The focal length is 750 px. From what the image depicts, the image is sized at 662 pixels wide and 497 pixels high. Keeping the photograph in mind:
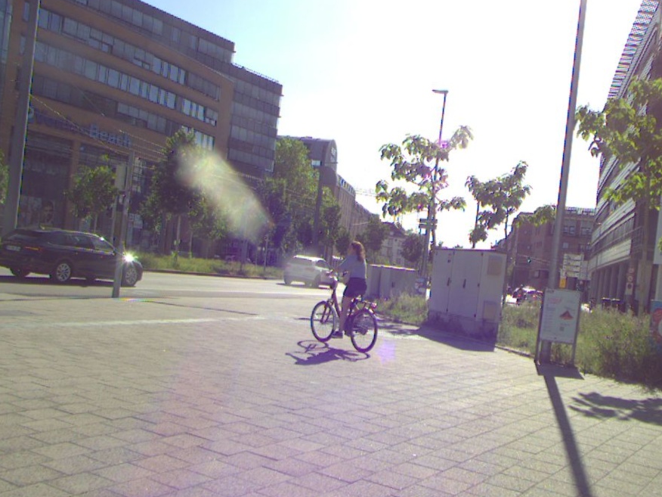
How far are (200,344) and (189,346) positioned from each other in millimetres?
419

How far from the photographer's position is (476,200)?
3152 cm

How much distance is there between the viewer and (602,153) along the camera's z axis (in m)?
14.7

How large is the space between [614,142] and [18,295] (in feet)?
43.5

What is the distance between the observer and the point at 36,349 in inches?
352

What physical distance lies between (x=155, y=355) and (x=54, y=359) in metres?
1.28

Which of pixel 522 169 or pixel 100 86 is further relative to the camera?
pixel 100 86

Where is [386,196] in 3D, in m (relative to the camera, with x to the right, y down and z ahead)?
(1.86, -1.62, 24.30)

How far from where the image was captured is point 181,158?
1451 inches

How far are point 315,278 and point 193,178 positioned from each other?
8661 millimetres

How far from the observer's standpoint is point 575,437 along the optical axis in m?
6.58

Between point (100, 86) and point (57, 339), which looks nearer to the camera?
point (57, 339)

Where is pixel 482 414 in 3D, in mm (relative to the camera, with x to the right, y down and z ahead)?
(1524, 1598, 7294)

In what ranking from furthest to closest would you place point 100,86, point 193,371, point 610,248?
point 100,86 → point 610,248 → point 193,371

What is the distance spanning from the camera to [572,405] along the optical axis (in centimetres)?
842

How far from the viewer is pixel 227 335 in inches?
486

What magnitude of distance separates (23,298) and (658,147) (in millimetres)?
13227

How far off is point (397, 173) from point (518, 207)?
11.1 m

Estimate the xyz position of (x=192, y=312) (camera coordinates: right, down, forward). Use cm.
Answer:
(-288, 132, 1592)

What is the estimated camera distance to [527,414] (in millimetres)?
7541

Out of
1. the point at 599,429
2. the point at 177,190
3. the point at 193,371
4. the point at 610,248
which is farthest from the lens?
the point at 610,248

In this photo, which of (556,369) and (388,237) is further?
(388,237)

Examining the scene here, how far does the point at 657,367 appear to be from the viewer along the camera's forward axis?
36.7ft
